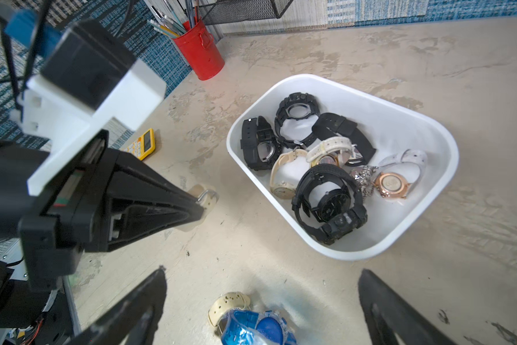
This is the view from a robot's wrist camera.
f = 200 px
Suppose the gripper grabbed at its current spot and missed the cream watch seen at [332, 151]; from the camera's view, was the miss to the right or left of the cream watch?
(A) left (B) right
(A)
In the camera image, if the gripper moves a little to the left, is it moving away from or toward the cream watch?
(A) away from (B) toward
(A)
